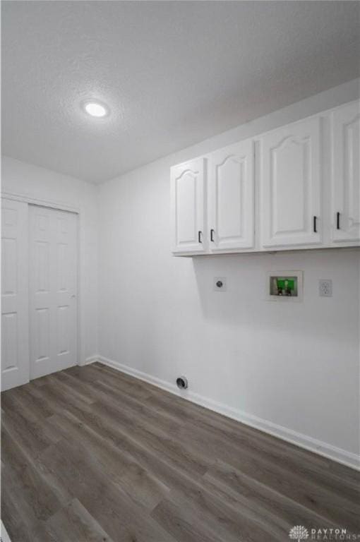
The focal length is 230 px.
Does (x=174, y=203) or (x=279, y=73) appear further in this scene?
(x=174, y=203)

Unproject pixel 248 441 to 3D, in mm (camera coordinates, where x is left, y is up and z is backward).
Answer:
(-549, -1361, -1874)

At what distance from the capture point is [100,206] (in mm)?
3557

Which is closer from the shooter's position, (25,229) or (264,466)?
(264,466)

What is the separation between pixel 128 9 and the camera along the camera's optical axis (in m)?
1.17

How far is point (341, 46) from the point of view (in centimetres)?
136

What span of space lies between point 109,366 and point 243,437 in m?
2.09

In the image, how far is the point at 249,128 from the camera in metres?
2.07

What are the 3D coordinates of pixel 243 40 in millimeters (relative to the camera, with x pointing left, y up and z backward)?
(-360, 1300, -1324)

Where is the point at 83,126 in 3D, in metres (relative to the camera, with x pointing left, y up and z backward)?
(0.87, 1.30, -2.12)

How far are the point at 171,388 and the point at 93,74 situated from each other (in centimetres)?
287

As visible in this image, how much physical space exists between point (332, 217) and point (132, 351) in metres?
2.65

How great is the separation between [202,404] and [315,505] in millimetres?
1150

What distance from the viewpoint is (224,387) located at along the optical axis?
2236 millimetres

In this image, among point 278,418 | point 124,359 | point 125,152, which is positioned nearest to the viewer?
point 278,418

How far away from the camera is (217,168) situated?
1.89 metres

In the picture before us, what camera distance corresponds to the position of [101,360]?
138 inches

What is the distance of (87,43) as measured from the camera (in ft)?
4.41

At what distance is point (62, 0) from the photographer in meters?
1.12

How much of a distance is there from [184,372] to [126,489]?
1162 mm

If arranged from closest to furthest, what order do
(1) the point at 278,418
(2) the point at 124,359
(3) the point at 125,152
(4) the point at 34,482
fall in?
1. (4) the point at 34,482
2. (1) the point at 278,418
3. (3) the point at 125,152
4. (2) the point at 124,359

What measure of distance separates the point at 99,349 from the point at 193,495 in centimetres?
250

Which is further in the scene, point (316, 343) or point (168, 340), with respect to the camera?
point (168, 340)
